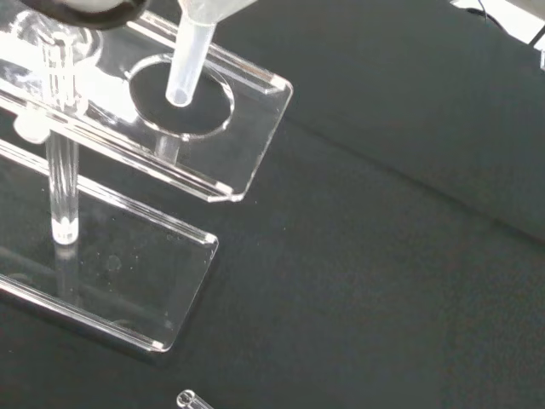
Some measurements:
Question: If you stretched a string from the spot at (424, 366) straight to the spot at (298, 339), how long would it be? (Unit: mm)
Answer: 105mm

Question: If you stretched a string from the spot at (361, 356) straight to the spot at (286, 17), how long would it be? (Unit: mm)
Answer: 375mm

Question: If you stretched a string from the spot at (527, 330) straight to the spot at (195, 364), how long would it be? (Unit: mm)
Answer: 294mm

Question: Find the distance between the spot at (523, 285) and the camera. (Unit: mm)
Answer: 485mm

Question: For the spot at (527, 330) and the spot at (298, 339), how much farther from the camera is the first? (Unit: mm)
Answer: 71mm

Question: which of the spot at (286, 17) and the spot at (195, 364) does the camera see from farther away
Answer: The spot at (286, 17)

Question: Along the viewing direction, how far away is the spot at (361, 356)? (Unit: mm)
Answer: 397mm

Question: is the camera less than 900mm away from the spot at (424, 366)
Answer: Yes

